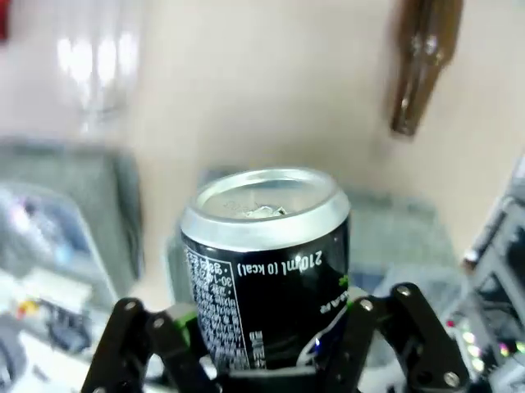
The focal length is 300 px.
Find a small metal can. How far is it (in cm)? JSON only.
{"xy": [265, 232], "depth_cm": 8.6}
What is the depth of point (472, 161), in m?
0.271
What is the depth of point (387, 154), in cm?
28.4
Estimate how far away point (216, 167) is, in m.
0.315
